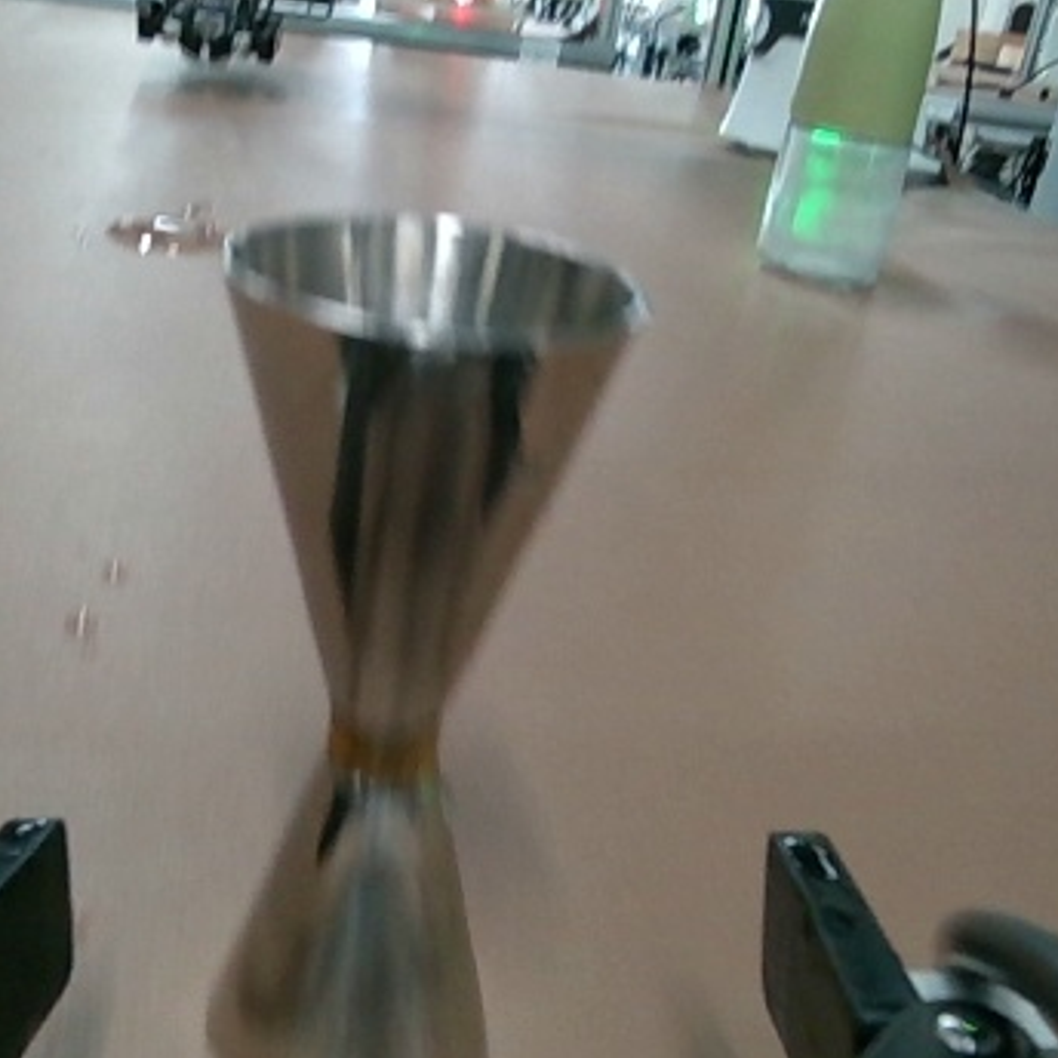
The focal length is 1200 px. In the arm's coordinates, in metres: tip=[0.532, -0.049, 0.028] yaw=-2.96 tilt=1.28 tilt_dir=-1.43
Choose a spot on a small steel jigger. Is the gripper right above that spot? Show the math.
Small steel jigger: at (425, 459)
Spot straight below the gripper: (398, 1046)
Gap right in the picture ≈ -0.006 m (measured parallel to the ground, though from here the point appears right of the landing spot)
Gap up in the picture ≈ 0.019 m
Picture right, in the arm's axes = (cos(yaw), sin(yaw)) = (cos(-2.96), sin(-2.96)) = (-0.984, -0.181)
Picture up, in the arm's axes = (-sin(yaw), cos(yaw)) = (0.181, -0.984)
Move = gap right × picture right + gap up × picture up = -0.006 × (-0.984, -0.181) + 0.019 × (0.181, -0.984) = (0.009, -0.018) m
Target = tip + move = (0.532, -0.049) + (0.009, -0.018) = (0.541, -0.067) m
Length of the move = √(0.009² + (-0.018)²) = 0.02012 m
Lined up (within 0.02 m)? 0.02012 ≥ 0.02, so no
